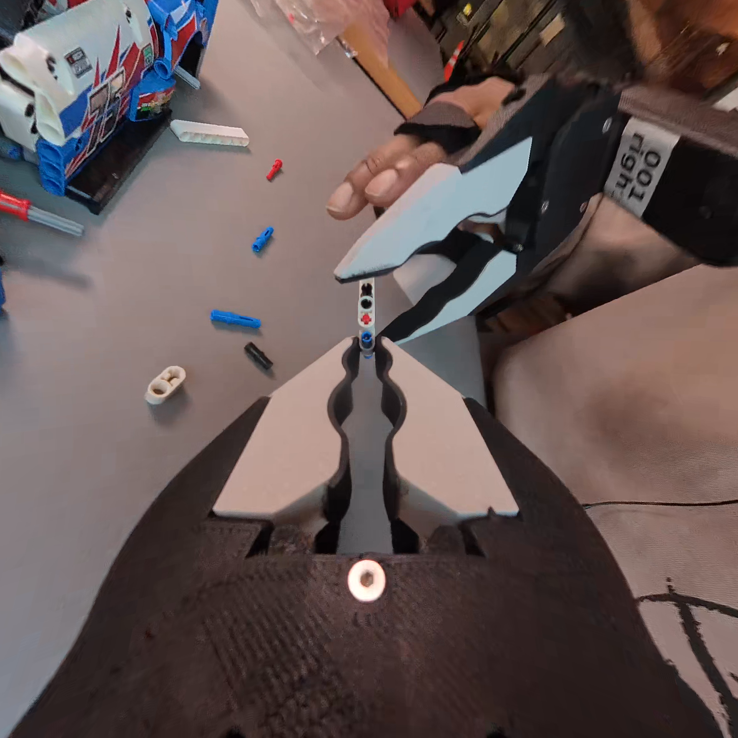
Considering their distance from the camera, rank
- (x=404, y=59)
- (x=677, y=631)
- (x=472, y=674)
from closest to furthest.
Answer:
(x=472, y=674) < (x=677, y=631) < (x=404, y=59)

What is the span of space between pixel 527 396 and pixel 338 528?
0.20 m

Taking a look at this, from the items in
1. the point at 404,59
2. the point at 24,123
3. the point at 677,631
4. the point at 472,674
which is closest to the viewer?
the point at 472,674

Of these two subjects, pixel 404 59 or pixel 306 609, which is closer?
pixel 306 609

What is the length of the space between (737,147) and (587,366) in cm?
15.8

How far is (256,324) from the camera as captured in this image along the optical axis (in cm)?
16.3

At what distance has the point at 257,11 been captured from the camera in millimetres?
319

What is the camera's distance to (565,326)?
0.942 ft

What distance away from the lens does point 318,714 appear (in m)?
0.04

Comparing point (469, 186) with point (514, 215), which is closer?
point (469, 186)

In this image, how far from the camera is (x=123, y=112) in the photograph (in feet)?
0.50

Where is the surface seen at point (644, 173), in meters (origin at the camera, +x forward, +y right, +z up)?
(0.151, 0.134, 0.095)

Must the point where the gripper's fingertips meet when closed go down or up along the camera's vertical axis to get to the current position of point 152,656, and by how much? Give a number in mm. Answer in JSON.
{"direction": "down", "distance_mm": 54}

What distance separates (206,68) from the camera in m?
0.23

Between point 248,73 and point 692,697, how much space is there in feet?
1.65

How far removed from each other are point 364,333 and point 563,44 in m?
6.61

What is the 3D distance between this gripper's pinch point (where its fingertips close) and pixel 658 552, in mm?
203

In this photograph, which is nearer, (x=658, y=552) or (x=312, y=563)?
(x=312, y=563)

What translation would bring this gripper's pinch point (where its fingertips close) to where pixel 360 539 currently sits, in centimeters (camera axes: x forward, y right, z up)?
(0.3, -0.4, -10.0)

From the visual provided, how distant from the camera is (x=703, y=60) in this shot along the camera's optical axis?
3925 mm

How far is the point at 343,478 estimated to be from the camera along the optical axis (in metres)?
0.07

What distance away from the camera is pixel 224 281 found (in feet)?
0.55

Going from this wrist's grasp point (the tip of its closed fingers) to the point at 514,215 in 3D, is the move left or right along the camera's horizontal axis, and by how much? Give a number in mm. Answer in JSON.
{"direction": "right", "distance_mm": 81}

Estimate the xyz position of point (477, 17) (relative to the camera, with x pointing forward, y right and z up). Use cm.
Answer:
(423.4, 148.5, 480.6)

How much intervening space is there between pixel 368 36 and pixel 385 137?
10.1 cm

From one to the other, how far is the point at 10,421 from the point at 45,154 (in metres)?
0.10

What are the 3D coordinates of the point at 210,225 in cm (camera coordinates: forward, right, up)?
(17.6, -9.0, 8.2)
